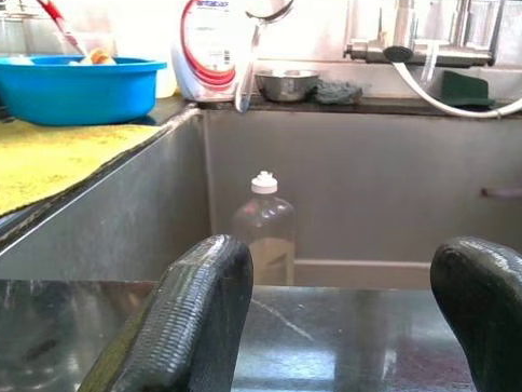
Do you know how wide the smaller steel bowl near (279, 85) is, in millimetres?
40

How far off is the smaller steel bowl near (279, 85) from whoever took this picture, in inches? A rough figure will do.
21

